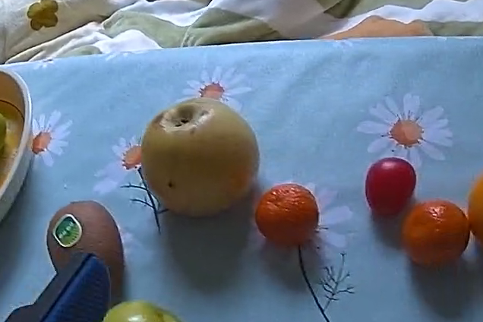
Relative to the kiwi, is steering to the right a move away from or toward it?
away from
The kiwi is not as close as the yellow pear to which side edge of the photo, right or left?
right
